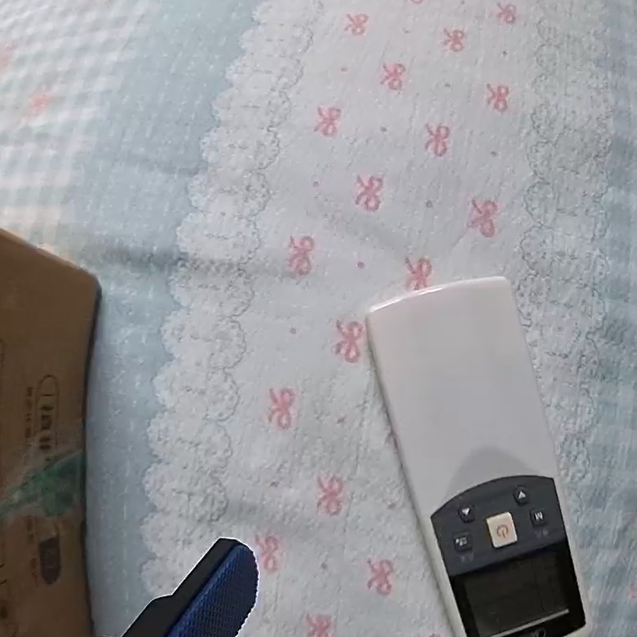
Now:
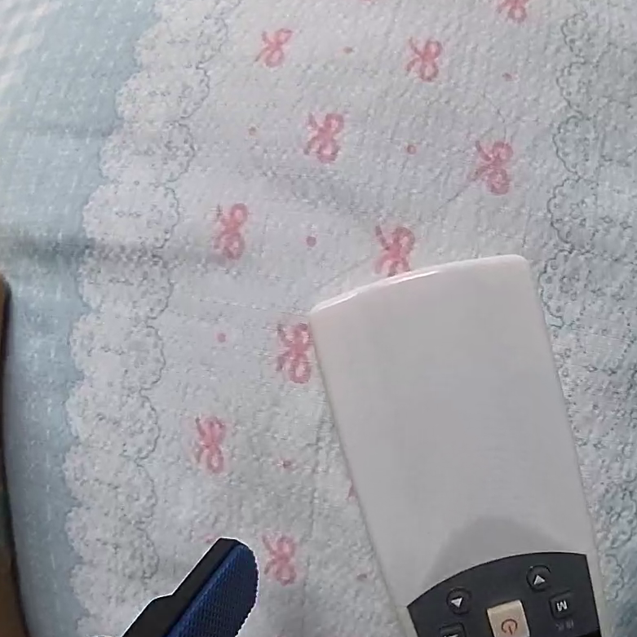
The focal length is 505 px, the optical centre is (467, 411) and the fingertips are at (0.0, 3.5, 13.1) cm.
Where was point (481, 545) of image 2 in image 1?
[482, 469]
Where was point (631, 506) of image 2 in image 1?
[583, 451]
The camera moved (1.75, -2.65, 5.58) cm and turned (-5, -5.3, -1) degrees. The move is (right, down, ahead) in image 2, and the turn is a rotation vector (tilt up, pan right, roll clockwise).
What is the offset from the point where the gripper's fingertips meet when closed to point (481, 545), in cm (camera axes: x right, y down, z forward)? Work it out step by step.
Same point in image 1: (482, 469)
Lens distortion: small
Corrected for the turn = (482, 469) rotated by (5, 5.3, 1) degrees = (528, 426)
Disparity in y = 426 - 545 = -119 px
Pixels from centre = 426 - 411 = 15 px
Depth = (focal length · move down - pixels from centre · move ahead) / disparity = (505 · (-2.65) - 15 · 5.58) / (-119) = (-1338.25 - 83.7) / (-119) = -1421.95 / (-119) = 11.9 cm
Right of the camera = (x - centre x) · depth / focal length = (481 - 467) · 11.9 / 505 = 0.3 cm
Down from the camera = (y - centre y) · depth / focal length = (545 - 411) · 11.9 / 505 = 3.2 cm
From the fingertips = (right, down, depth) - fingertips = (0.3, 3.2, 11.9) - (0.0, 3.5, 13.1) = (0.3, -0.3, -1.2) cm
Between the fingers? yes
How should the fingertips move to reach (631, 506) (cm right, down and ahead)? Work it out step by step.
Same point in image 1: (583, 451)
Lens distortion: small
Corrected for the turn = (583, 451) rotated by (5, 5.3, 1) degrees = (633, 410)
Disparity in y = 410 - 506 = -96 px
Pixels from centre = 410 - 411 = -1 px
Depth = (focal length · move down - pixels from centre · move ahead) / disparity = (505 · (-2.65) - (-1) · 5.58) / (-96) = (-1338.25 - (-5.58)) / (-96) = -1332.67 / (-96) = 13.9 cm
Right of the camera ≈ 4.8 cm
Down from the camera ≈ 2.8 cm
From the fingertips = (right, down, depth) - fingertips = (4.8, 2.8, 13.9) - (0.0, 3.5, 13.1) = (4.8, -0.7, 0.8) cm
Between the fingers? maybe
